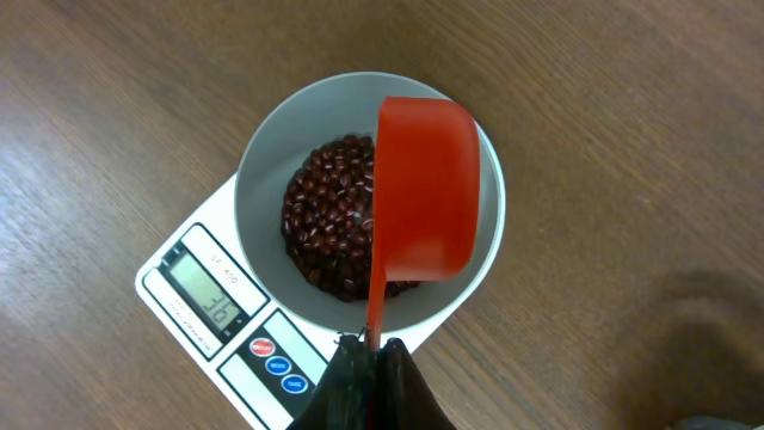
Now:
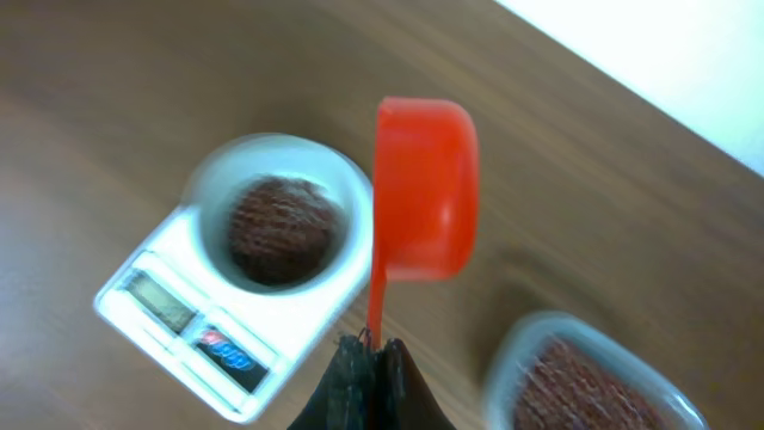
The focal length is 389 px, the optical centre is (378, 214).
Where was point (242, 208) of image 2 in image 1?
[312, 179]
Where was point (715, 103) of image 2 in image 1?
out of view
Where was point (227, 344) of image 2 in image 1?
[281, 360]
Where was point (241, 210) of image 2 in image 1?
[310, 183]
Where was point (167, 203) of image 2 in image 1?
[223, 161]
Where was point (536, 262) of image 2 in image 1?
[741, 296]
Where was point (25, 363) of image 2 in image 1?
[61, 340]
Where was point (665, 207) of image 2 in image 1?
out of view
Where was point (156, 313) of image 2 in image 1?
[200, 306]
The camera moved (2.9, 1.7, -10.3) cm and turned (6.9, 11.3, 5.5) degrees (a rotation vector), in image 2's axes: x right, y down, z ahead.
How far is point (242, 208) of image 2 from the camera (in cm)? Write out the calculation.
Same point in image 1: (312, 179)
Lens distortion: small
Corrected for the turn = (312, 179) rotated by (-6.9, -11.3, -5.5) degrees = (229, 236)
Parallax in y = 236 - 208 = 28 px
Pixels from centre = 236 - 214 = 22 px
Depth = (focal length * move down - pixels from centre * move ahead) / parallax = (389 * 1.7 - 22 * (-10.3)) / 28 = (661.3 - (-226.6)) / 28 = 887.9 / 28 = 31.7 cm
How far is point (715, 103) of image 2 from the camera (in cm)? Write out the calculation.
Same point in image 1: out of view, so can't triangulate
Depth by eye ≈ 42.1 cm
